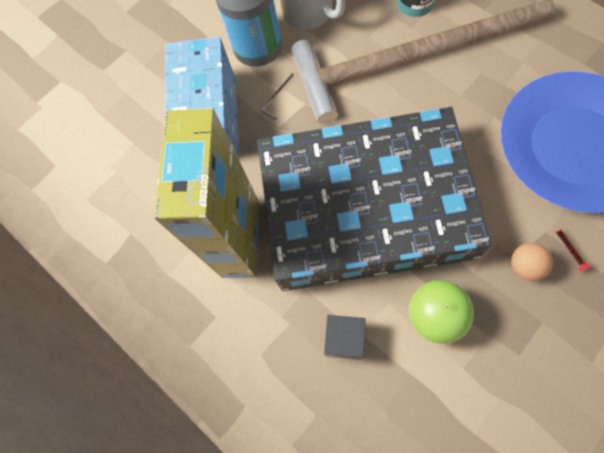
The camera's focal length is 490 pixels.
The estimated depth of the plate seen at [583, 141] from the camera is 56.0 cm.
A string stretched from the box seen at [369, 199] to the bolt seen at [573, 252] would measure 22.9 cm.
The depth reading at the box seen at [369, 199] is 50.7 cm.
